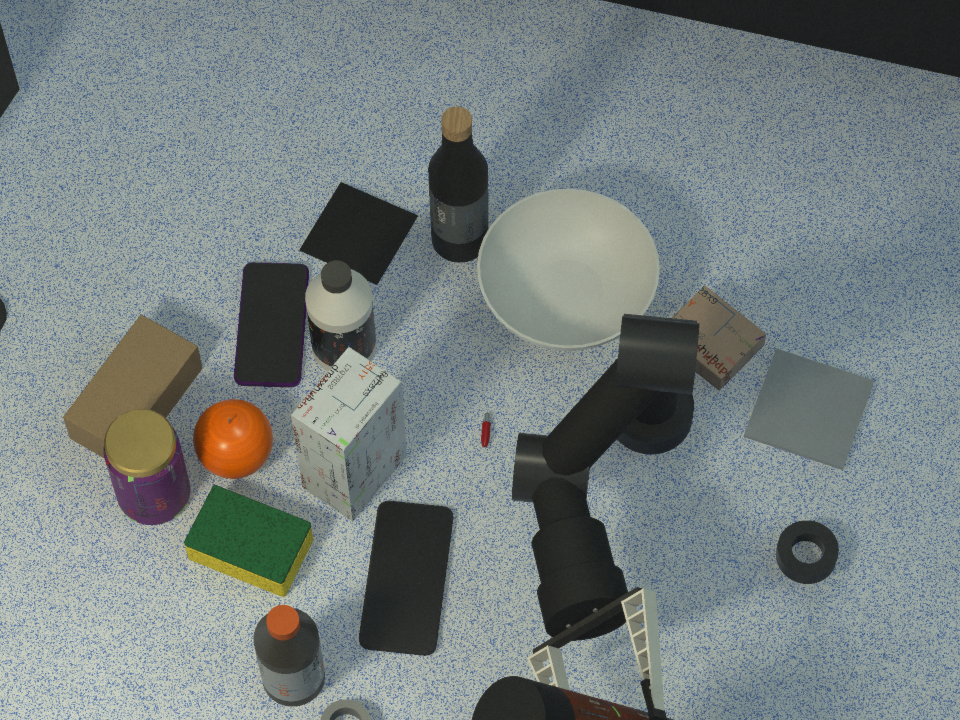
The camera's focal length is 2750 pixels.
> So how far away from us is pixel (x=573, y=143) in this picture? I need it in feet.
9.6 ft.
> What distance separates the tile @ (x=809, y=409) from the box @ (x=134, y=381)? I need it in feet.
2.2 ft.
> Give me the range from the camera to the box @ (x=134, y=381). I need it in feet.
9.0 ft.
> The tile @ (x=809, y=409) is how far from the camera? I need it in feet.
9.1 ft.
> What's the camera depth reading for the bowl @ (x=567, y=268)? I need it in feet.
9.3 ft.
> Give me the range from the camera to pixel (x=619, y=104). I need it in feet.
9.7 ft.
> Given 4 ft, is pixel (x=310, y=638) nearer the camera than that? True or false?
False.
